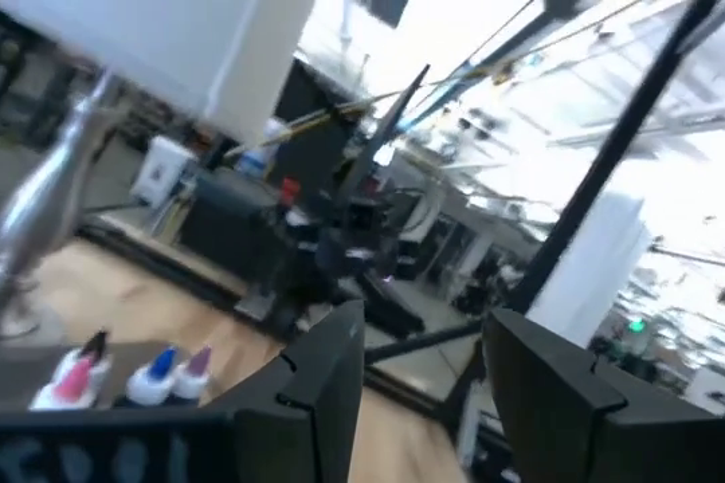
The gripper-frame move from the fingertips to the bottles at <153, 388> is 8 in to the left, 7 in down and 8 in forward.
